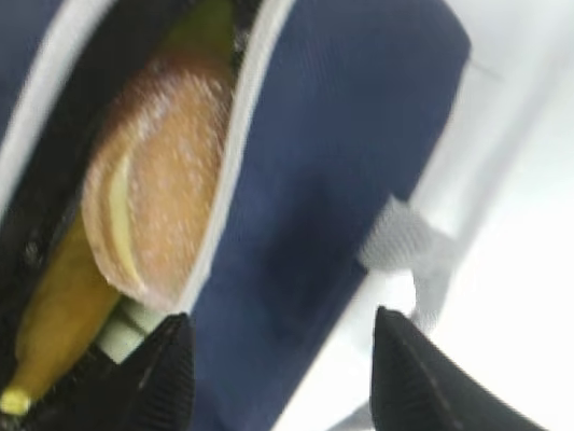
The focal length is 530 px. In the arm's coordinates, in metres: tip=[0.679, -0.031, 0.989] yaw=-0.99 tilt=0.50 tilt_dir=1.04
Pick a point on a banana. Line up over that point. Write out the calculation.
Banana: pixel (57, 324)
Where the gripper would land: (350, 285)
Error right in the picture ≈ -0.124 m
Error up in the picture ≈ -0.011 m
Picture right, in the arm's axes = (cos(yaw), sin(yaw)) = (cos(-0.99), sin(-0.99)) = (0.549, -0.836)
Picture up, in the arm's axes = (-sin(yaw), cos(yaw)) = (0.836, 0.549)
Move = error right × picture right + error up × picture up = -0.124 × (0.549, -0.836) + (-0.011) × (0.836, 0.549) = (-0.077, 0.098) m
Target = tip + move = (0.679, -0.031) + (-0.077, 0.098) = (0.602, 0.067) m
Length of the move = √((-0.077)² + 0.098²) = 0.125 m
Lined up to begin with (within 0.02 m)? 0.125 ≥ 0.02, so no
